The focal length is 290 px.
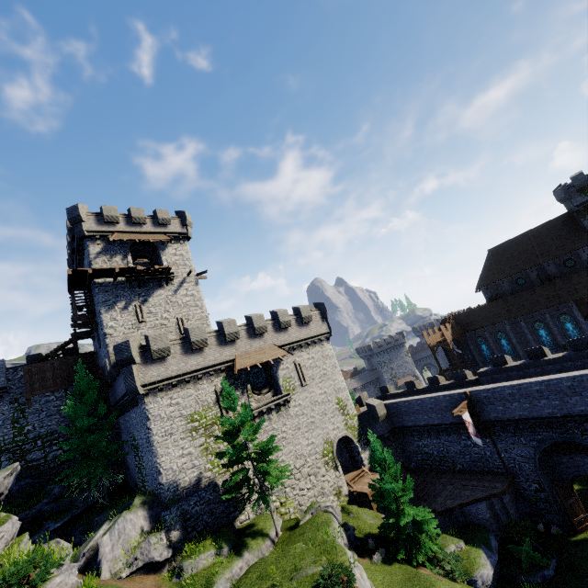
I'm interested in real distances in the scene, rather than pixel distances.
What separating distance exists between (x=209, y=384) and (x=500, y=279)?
153 feet

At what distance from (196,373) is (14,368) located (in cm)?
1885

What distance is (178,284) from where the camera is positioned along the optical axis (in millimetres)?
31562

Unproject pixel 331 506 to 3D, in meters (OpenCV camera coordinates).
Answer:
(2.68, 15.32, 21.17)

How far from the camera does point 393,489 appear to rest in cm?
1961

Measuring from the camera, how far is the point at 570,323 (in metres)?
39.1

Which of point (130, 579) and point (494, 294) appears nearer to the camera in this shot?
point (130, 579)

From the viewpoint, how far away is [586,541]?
67.2 ft

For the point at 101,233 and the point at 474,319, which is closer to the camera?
the point at 101,233

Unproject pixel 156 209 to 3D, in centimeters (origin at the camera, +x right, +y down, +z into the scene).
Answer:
(-1514, -927, 3241)

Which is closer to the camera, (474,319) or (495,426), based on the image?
(495,426)

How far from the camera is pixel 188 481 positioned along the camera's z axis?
67.4 ft

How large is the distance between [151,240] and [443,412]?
33509 millimetres

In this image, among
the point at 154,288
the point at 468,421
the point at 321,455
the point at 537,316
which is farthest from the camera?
the point at 537,316

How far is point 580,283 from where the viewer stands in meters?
38.3

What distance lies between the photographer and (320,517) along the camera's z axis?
778 inches

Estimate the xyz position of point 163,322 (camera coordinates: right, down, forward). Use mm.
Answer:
(-12899, 2780, 29172)

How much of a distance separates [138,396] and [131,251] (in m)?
16.6

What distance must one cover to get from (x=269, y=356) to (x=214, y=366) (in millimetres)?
5079

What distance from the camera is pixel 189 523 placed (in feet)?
62.5

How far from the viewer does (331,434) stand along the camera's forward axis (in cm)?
2861

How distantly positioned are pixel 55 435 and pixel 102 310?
12.7 m

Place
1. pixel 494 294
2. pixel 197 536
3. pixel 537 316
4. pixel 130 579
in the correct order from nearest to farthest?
pixel 130 579 < pixel 197 536 < pixel 537 316 < pixel 494 294
